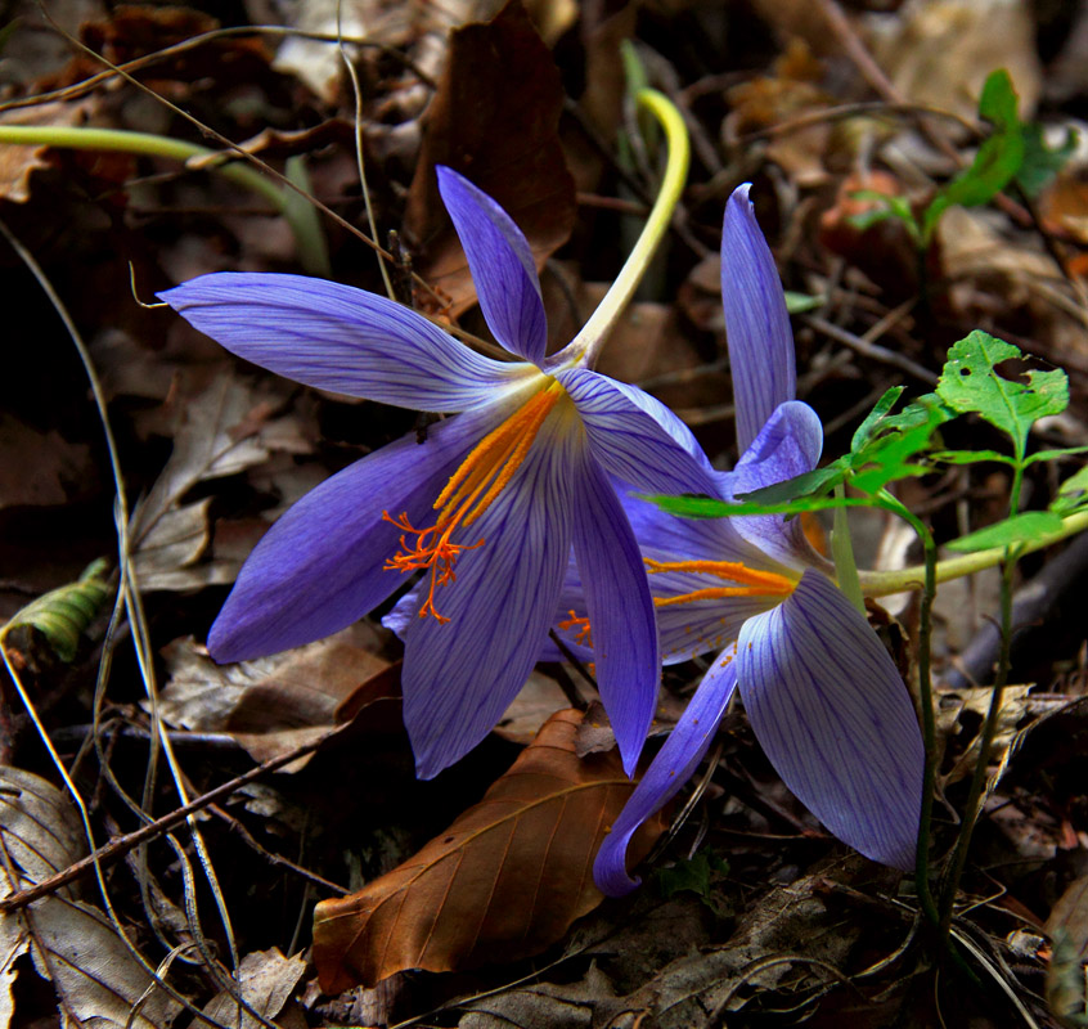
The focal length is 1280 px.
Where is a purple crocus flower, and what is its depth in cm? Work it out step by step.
Location: (774, 614)
Edge pixels: (733, 197), (836, 835)
Span in the image = sqrt((836 - 733)**2 + (835 - 197)**2) = 646 px
Physical span ~ 9.1 cm
Depth = focal length * physical span / span in the image = 1280 * 9.1 / 646 = 18.0 cm
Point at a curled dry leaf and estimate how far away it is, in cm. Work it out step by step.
Location: (486, 872)
Edge pixels: (322, 988), (625, 777)
Span in the image = sqrt((625 - 322)**2 + (988 - 777)**2) = 369 px
Physical span ~ 5.5 cm
Depth = focal length * physical span / span in the image = 1280 * 5.5 / 369 = 19.1 cm
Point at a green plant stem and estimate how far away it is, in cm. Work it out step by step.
Location: (990, 714)
Edge pixels: (944, 934), (1021, 444)
Span in the image = sqrt((1021 - 944)**2 + (934 - 444)**2) = 496 px
Physical span ~ 6.4 cm
Depth = focal length * physical span / span in the image = 1280 * 6.4 / 496 = 16.5 cm
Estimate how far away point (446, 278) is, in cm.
25.4
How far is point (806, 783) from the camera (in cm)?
17.7
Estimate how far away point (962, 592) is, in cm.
26.5
